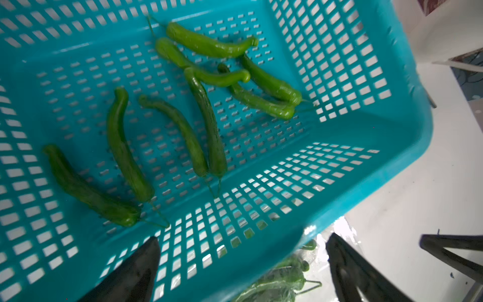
Q1. Tool tip moves 200 mm along its heading. Still short of the pepper at pixel (202,44) afterwards? Answer in JSON.
A1. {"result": false}

Q2. What planar move lines the claw up with the pepper at pixel (202,44), no forward motion? In millimeters, please. Answer in JSON. Positive means left and down.
A2. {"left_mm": 42, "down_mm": -99}

Q3. Robot, how far forward along the gripper's axis is the turquoise basket at pixel (307,165) from your fingertips? In millimeters, please. Answer in JSON.
A3. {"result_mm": 80}

Q4. Is the turquoise basket at pixel (307,165) left or right of the gripper, and by how much? In millimeters, please. Answer in JSON. Count left as positive.
A4. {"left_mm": -66}

